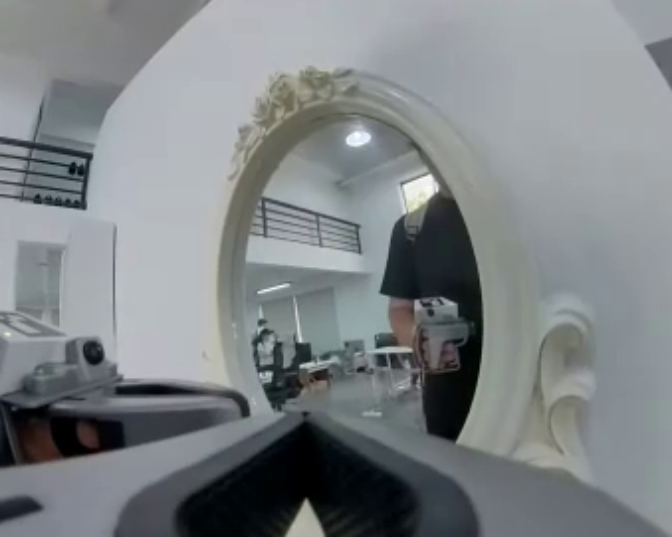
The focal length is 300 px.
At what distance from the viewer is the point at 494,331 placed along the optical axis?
256 mm

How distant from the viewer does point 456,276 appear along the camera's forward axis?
314 millimetres

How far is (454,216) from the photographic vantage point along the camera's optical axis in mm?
311

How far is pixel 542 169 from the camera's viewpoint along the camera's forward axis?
25.9cm

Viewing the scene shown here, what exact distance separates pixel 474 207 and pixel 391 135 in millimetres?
161

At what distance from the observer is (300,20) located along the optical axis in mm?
496

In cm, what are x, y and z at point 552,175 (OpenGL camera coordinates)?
(21.2, 9.1, -25.4)

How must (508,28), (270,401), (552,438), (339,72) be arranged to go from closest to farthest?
(552,438) < (508,28) < (339,72) < (270,401)

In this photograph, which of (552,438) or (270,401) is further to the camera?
(270,401)

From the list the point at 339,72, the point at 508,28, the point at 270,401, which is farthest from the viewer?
the point at 270,401

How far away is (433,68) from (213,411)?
420 mm

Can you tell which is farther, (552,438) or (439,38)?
(439,38)

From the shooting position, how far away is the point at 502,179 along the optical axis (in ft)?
0.91

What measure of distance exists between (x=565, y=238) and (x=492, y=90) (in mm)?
182

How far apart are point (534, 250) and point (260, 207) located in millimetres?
462

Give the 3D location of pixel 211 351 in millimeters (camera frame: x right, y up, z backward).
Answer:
(-243, -163, -544)

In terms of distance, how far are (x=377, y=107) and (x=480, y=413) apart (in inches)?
14.32

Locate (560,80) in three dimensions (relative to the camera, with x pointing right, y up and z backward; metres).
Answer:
(0.244, 0.202, -0.252)

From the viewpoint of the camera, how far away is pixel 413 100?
12.53 inches

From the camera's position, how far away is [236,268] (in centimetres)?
57.0

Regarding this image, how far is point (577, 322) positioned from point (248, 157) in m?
0.53

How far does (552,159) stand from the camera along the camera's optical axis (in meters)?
0.26
